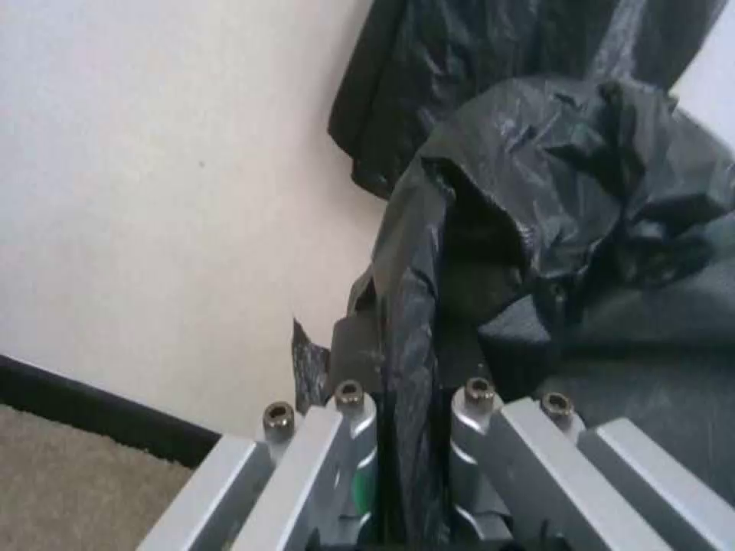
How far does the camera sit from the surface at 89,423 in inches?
19.2 in or so.
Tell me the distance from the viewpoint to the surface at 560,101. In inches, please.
The depth is 5.6 in.
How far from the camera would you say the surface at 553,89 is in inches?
The surface at 553,89 sits about 5.6 in away.
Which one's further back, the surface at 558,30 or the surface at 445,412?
It's the surface at 558,30.
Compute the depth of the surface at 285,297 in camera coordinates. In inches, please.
It's about 18.3 in away.
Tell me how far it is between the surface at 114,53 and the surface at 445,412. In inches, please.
I'd say 15.5 in.
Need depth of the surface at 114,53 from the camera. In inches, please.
13.3 in or so.
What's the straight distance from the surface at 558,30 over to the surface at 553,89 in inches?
Roughly 10.2 in in a straight line.
